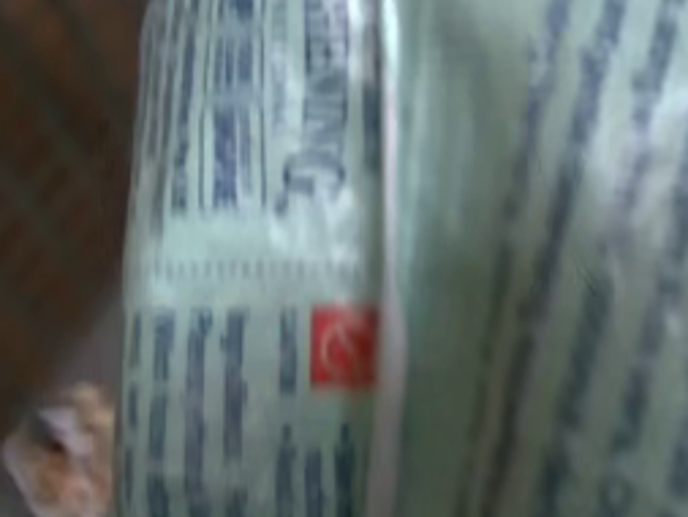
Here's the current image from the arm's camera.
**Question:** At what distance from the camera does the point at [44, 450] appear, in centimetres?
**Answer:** 49.4 centimetres

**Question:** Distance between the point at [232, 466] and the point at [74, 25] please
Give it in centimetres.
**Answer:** 42.3 centimetres

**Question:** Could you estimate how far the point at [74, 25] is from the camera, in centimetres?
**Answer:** 44.9 centimetres

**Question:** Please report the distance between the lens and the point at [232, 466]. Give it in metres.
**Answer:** 0.065 metres

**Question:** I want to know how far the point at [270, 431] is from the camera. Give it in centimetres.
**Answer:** 6.5 centimetres

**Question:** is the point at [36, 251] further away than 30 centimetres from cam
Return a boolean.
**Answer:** True

